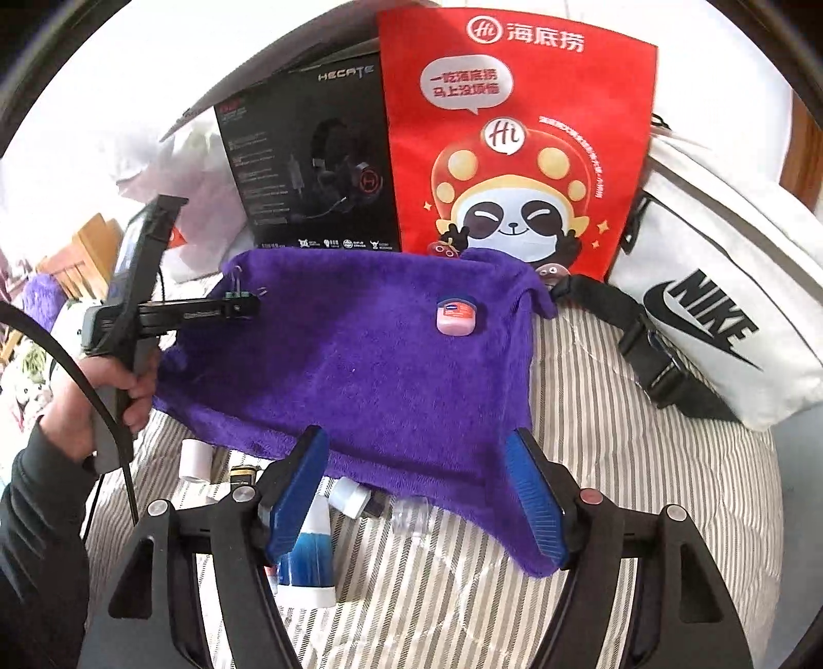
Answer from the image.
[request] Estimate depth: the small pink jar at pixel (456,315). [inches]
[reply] 10.4 in
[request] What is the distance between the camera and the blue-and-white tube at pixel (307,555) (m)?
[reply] 0.147 m
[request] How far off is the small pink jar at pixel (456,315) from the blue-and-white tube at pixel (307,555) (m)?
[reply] 0.212 m
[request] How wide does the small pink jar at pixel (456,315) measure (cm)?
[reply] 3.5 cm
